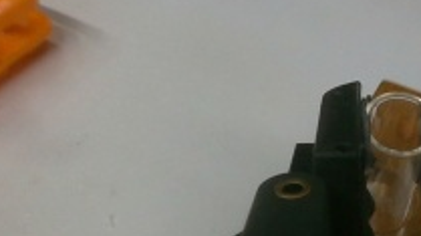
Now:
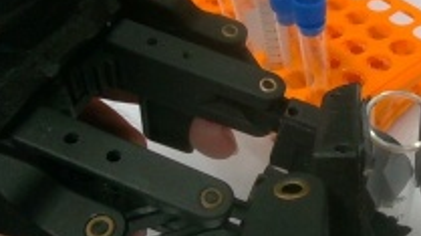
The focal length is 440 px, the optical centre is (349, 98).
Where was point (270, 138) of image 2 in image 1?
out of view
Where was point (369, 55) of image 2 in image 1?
out of view
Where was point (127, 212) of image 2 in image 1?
out of view
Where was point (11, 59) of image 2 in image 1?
out of view
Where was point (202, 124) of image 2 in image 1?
out of view
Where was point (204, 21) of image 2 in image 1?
out of view
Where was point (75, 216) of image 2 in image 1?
out of view
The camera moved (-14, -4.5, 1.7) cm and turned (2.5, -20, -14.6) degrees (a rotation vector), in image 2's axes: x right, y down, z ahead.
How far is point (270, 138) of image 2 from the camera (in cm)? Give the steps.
In image 1: out of view, so can't triangulate
Depth ~ 29.5 cm
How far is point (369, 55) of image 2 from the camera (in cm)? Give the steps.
In image 1: out of view, so can't triangulate
Depth ~ 27.7 cm
